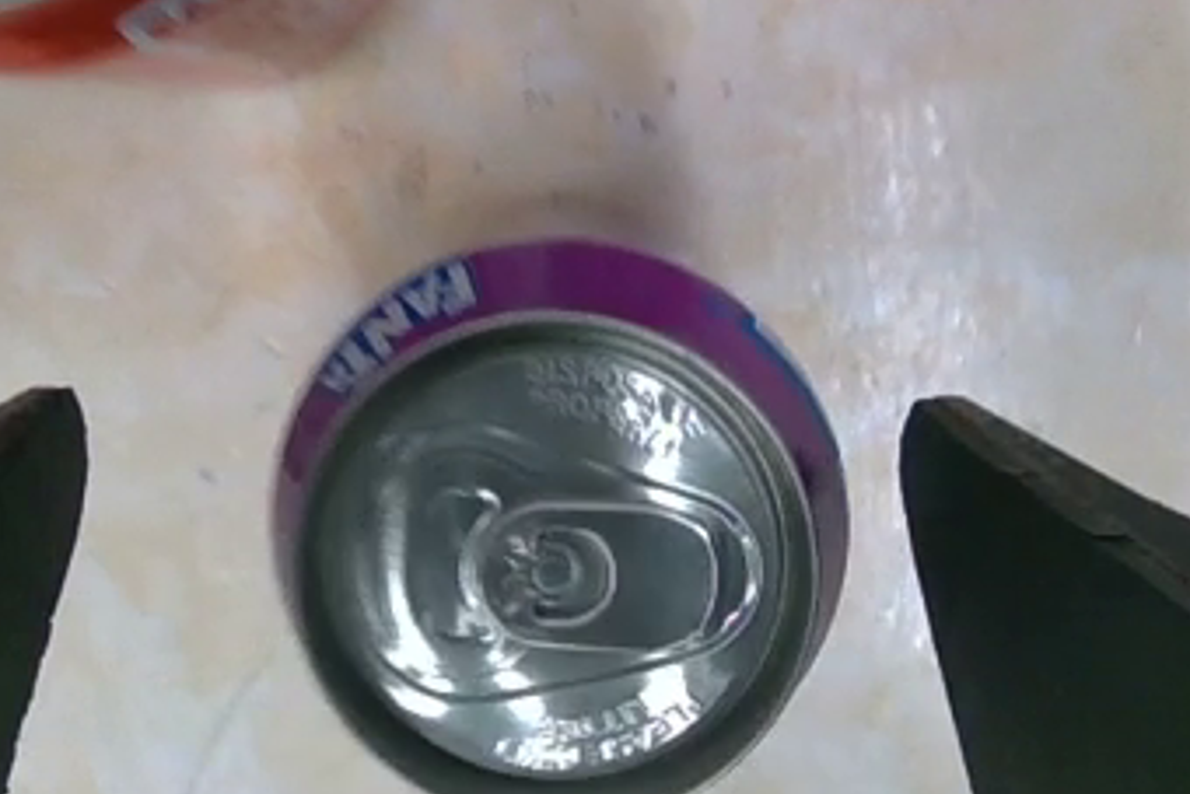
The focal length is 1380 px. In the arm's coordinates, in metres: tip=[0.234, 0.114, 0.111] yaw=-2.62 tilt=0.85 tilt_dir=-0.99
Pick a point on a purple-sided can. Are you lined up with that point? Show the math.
Purple-sided can: at (568, 522)
Going straight down, the gripper lands at: (497, 432)
Error right in the image ≈ 0.009 m
Error up in the image ≈ -0.007 m
Image right, in the arm's axes = (cos(yaw), sin(yaw)) = (cos(-2.62), sin(-2.62)) = (-0.867, -0.498)
Image up, in the arm's axes = (-sin(yaw), cos(yaw)) = (0.498, -0.867)
Move = error right × image right + error up × image up = 0.009 × (-0.867, -0.498) + (-0.007) × (0.498, -0.867) = (-0.011, 0.002) m
New position = tip + move = (0.234, 0.114) + (-0.011, 0.002) = (0.223, 0.116) m
Distance to move = √((-0.011)² + 0.002²) = 0.011 m
Lined up (within 0.02 m)? 0.011 < 0.02, so yes
